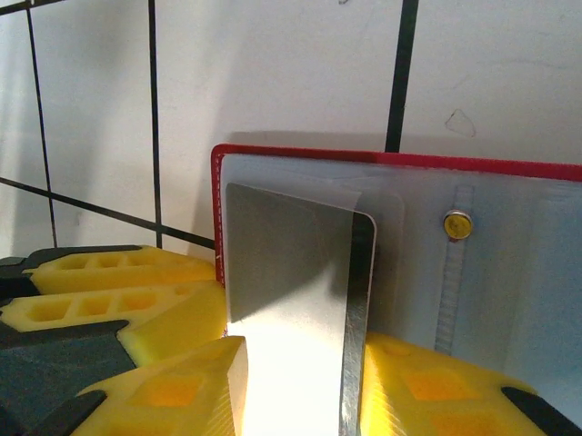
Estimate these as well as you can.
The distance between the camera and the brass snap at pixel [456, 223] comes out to 8.6 centimeters.
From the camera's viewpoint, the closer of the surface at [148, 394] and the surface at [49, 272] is the surface at [148, 394].
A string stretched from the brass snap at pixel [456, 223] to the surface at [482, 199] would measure 0.8 centimeters.
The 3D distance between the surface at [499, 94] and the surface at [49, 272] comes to 14.3 centimeters.
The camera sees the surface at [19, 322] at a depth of 9.6 centimeters.
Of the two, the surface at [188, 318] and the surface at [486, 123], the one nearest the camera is the surface at [486, 123].
